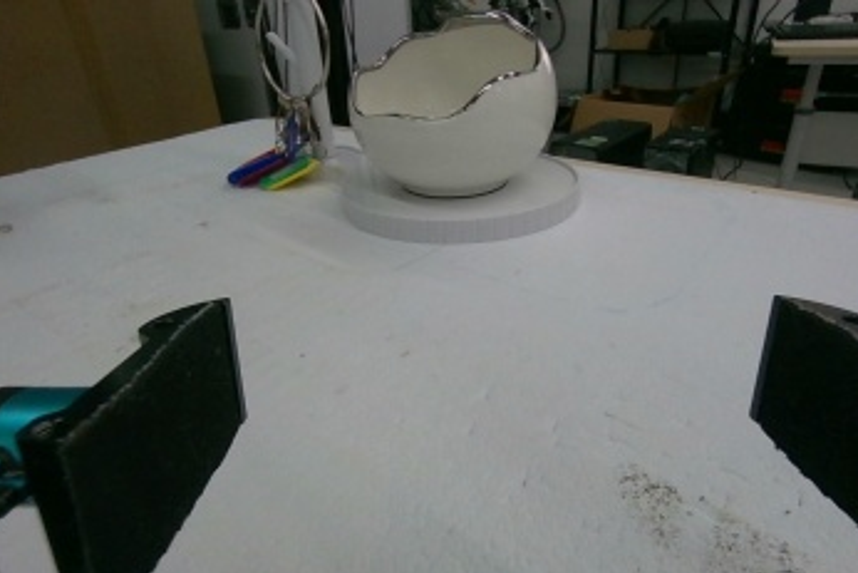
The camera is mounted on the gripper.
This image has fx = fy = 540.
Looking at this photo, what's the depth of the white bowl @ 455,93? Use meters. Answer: 0.389 meters
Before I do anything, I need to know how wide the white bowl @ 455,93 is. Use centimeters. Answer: 12.0 centimeters
